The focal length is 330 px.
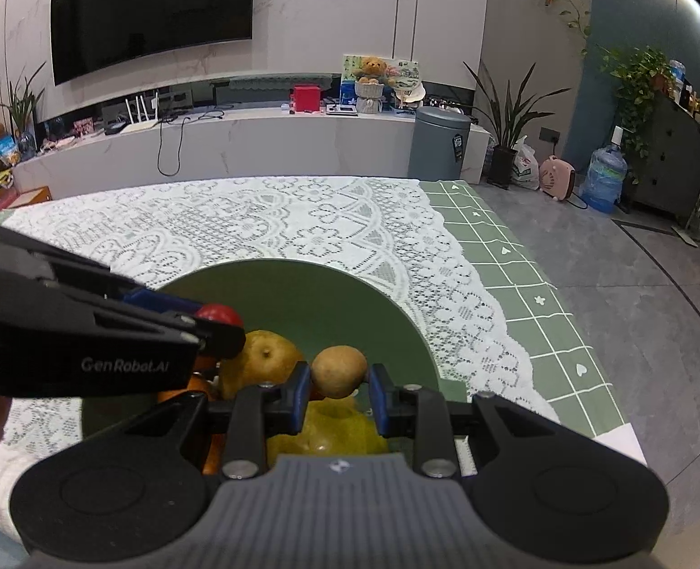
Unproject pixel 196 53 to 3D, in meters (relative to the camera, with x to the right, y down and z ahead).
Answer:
(-0.770, -1.187, 1.297)

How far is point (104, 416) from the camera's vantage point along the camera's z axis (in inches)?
5.53

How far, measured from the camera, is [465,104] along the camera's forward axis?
165.2 cm

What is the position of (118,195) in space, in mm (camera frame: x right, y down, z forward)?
(-424, -167, 501)

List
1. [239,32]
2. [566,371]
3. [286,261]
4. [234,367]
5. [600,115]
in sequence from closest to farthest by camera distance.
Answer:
1. [234,367]
2. [286,261]
3. [566,371]
4. [239,32]
5. [600,115]

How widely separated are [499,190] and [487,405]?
186.8 cm

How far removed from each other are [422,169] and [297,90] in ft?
2.348

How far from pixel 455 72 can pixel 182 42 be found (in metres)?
1.429

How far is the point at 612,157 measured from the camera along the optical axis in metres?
1.533

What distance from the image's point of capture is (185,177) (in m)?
1.491

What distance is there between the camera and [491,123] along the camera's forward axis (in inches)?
64.17

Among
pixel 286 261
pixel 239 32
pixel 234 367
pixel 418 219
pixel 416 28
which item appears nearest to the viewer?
pixel 234 367

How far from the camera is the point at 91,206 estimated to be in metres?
0.471

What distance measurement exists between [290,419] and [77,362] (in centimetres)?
6.1

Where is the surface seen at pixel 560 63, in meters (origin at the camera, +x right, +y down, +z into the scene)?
(1.292, -1.349, 1.436)

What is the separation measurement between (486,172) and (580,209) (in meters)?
0.657

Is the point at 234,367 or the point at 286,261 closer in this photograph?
the point at 234,367

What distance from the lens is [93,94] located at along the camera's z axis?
1.282 m

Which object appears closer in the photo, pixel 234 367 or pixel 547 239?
pixel 234 367

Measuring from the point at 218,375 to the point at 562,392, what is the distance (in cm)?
28.3

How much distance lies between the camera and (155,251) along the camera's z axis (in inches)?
14.67

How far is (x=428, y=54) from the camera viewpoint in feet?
4.791
